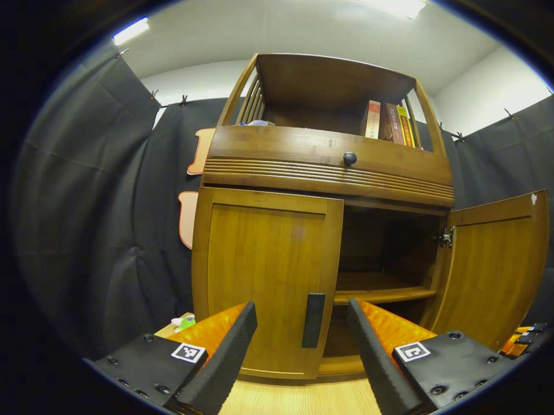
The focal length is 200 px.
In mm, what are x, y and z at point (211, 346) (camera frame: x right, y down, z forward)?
(-39, 84, 76)

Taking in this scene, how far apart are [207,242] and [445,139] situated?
4.222 feet

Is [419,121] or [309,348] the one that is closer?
[309,348]

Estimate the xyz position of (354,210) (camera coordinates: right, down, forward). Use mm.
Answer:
(166, 6, 396)

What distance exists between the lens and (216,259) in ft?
1.140

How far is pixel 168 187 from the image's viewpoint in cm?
92.0

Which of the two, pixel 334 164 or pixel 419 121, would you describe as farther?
pixel 419 121

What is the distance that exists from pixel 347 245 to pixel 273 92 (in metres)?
0.769

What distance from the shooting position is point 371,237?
2.090 ft

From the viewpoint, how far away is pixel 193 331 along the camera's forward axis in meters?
0.090

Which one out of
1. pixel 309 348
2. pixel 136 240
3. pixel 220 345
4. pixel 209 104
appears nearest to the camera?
pixel 220 345

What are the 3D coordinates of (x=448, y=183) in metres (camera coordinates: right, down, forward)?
(0.399, -0.072, 0.326)

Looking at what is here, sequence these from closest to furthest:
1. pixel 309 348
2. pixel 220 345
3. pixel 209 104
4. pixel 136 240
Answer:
pixel 220 345 → pixel 309 348 → pixel 136 240 → pixel 209 104

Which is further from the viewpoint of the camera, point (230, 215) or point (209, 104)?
point (209, 104)

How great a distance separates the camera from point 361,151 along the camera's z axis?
363 mm

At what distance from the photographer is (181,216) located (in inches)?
34.21

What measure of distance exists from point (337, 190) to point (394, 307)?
0.514 metres

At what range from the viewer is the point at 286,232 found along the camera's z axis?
1.144 ft

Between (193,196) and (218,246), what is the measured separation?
2.004ft

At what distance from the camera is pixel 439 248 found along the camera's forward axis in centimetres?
32.9

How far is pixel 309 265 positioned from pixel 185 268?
0.781 metres

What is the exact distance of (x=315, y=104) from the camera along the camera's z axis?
29.42 inches

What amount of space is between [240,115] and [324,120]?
43.4 centimetres
